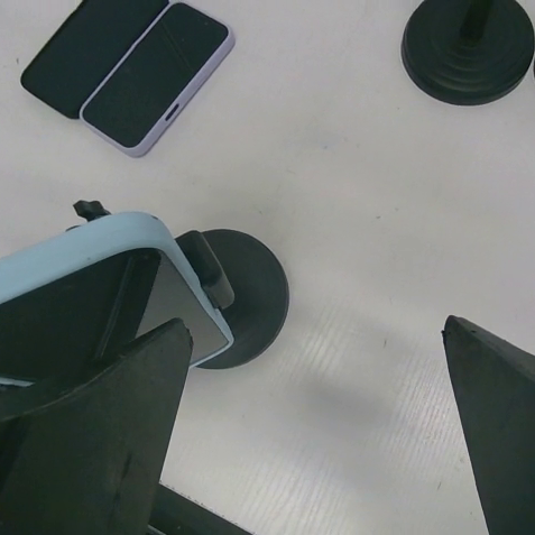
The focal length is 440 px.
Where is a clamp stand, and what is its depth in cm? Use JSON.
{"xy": [468, 49], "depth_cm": 36.7}
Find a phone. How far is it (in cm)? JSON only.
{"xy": [176, 55], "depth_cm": 39.4}
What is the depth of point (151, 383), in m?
0.116
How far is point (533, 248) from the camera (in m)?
0.344
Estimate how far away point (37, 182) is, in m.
0.391
